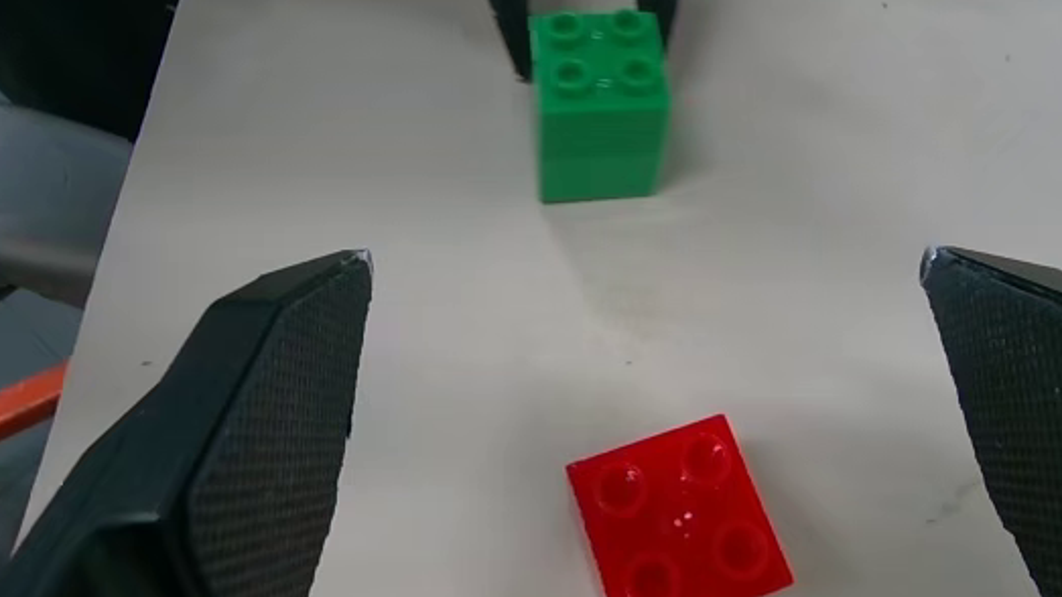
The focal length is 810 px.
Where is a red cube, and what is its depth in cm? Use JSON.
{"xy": [675, 518], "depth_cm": 14.2}
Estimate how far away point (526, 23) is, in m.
0.208
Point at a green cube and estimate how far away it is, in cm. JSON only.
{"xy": [598, 61], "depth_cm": 18.3}
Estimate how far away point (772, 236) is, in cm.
19.4
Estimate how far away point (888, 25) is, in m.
0.228
